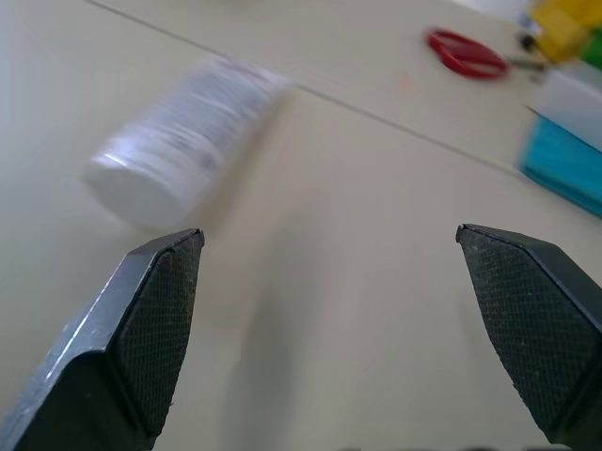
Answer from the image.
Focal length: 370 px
How long would a straight line from the point at (539,244) to the point at (586,396) be?
1: 2.8 cm
2: 1.6 cm
3: 0.9 cm
Answer:
1
Distance between the point at (169,138) and the point at (53,363) please
1: 11.8 cm
2: 5.4 cm
3: 8.0 cm
Answer:
1
The point at (539,244) is how far from the camera?
1: 13.0 cm
2: 7.5 cm
Answer:
2
Assess if the point at (120,209) is at a larger distance from the camera than the point at (150,416).
1: Yes
2: No
Answer:
1
